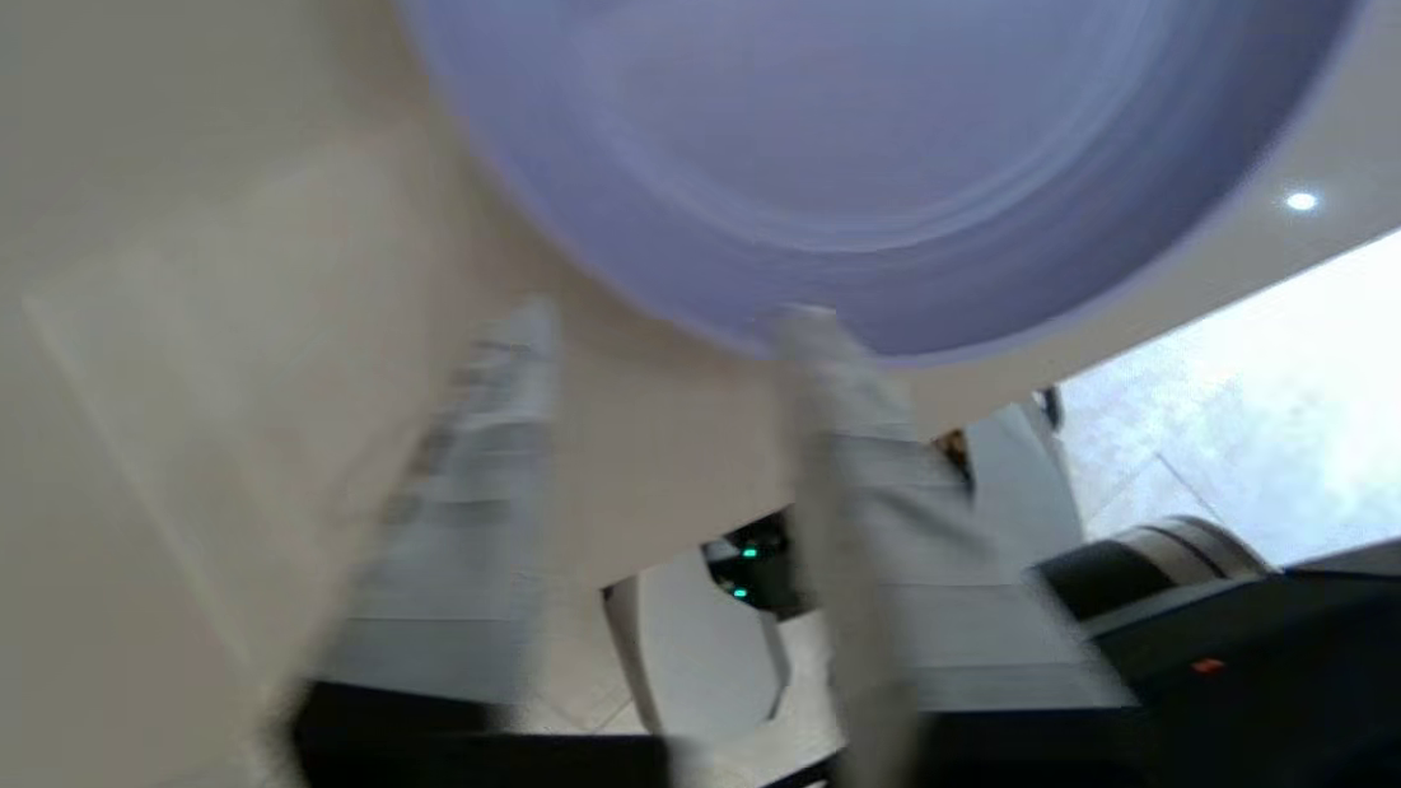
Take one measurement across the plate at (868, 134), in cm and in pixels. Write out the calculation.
Physical size ≈ 16.9 cm
Edge pixels: (468, 134), (1280, 134)
Size in the image = 1280 - 468 = 812 px
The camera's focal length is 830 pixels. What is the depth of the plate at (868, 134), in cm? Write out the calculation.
Depth = focal length * physical size / size in the image = 830 * 16.9 / 812 = 17.3 cm
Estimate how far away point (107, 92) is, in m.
0.179
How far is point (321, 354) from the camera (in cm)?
19.6
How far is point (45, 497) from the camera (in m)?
0.198
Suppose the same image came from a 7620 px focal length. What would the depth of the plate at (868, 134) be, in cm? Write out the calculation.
Depth = focal length * physical size / size in the image = 7620 * 16.9 / 812 = 158.6 cm
